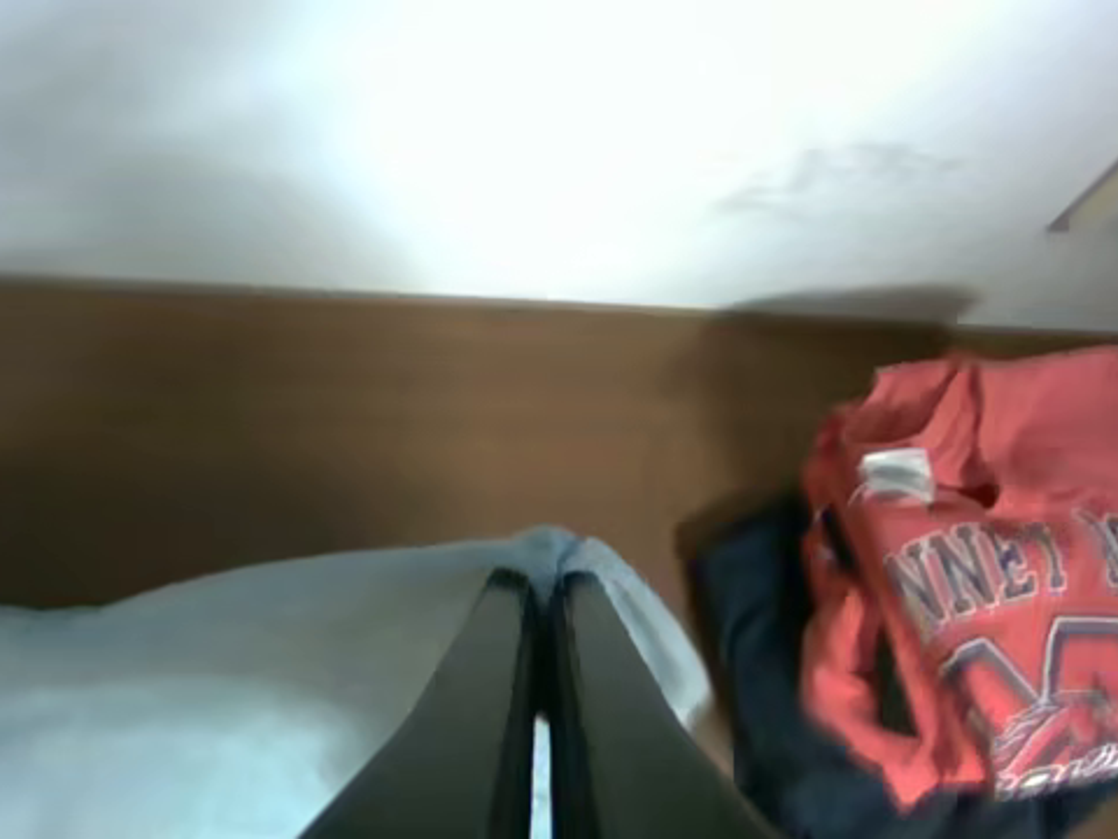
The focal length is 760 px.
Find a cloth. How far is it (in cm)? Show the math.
Position in the image: (991, 476)
Edges: (957, 361), (1063, 783)
Span in pixels = √((1063 - 957)² + (783 - 361)²) = 435 px
Physical span ≈ 23.0 cm
Distance from the camera = focal length · physical span / span in pixels = 760 · 23.0 / 435 = 40.2 cm
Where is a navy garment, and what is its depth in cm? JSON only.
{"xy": [818, 795], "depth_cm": 43.6}
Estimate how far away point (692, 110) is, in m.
0.429
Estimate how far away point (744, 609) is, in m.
0.501
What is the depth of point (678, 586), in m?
0.541
